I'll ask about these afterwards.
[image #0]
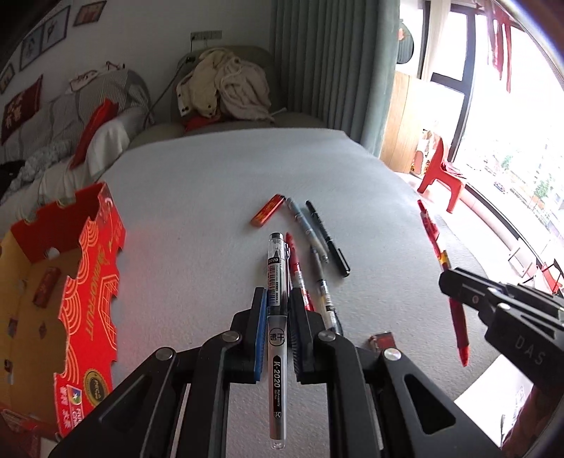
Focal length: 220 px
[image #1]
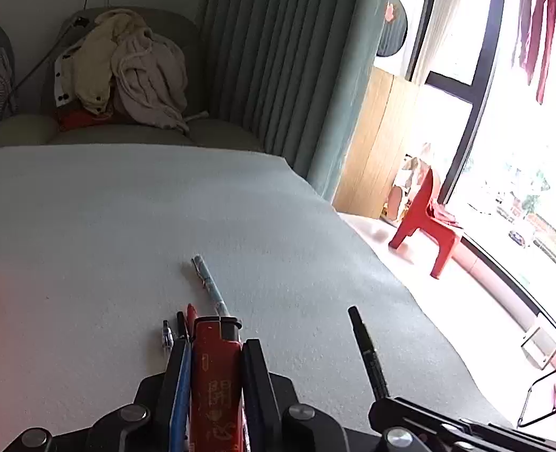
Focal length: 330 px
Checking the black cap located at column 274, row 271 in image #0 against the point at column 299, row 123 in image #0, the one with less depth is the black cap located at column 274, row 271 in image #0.
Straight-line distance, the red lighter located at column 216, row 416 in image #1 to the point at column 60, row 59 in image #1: 151 cm.
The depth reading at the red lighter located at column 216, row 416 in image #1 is 10 cm.
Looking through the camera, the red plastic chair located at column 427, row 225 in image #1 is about 184 cm away.
